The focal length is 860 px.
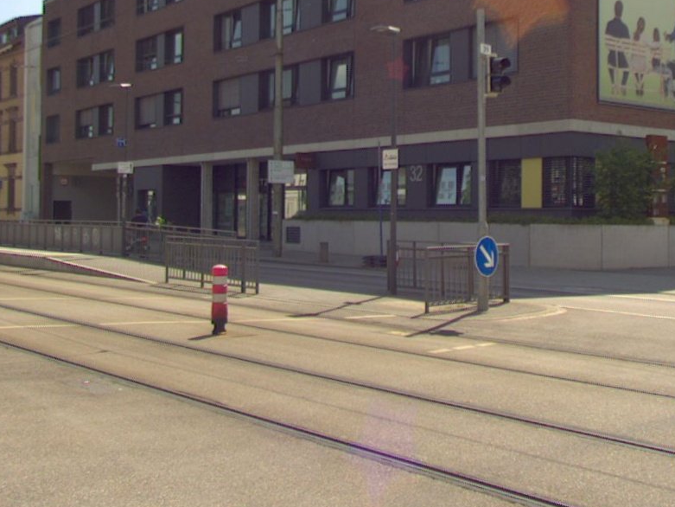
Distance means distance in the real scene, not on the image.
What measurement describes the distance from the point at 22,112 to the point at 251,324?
50.2 m

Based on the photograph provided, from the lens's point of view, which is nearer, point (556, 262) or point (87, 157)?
point (556, 262)

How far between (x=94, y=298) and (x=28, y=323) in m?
4.07

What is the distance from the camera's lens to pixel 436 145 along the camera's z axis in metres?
28.0

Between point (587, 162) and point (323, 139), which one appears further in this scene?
point (323, 139)

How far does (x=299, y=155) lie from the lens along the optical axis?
32795 millimetres

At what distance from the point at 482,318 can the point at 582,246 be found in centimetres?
1136

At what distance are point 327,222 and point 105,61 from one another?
23.4 metres

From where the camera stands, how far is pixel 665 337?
1046 centimetres

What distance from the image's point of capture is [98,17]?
47801 millimetres

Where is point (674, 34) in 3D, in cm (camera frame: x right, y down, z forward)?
(1062, -670, 2651)

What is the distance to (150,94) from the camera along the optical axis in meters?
42.9

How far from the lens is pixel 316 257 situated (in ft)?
101

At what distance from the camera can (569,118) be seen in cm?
2389

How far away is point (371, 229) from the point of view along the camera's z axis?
28773mm

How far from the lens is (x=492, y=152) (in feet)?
86.0

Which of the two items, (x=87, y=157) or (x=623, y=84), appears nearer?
(x=623, y=84)

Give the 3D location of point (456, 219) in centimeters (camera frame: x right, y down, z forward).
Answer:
(378, -105, 2724)

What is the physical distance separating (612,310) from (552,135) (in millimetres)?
11680

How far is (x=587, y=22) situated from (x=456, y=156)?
5669mm

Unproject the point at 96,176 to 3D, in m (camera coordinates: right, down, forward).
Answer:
(-15.73, -4.89, 56.29)

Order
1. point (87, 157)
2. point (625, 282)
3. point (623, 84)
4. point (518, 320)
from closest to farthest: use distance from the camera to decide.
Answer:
1. point (518, 320)
2. point (625, 282)
3. point (623, 84)
4. point (87, 157)

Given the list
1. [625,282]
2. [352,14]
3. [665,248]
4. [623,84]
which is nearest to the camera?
[625,282]
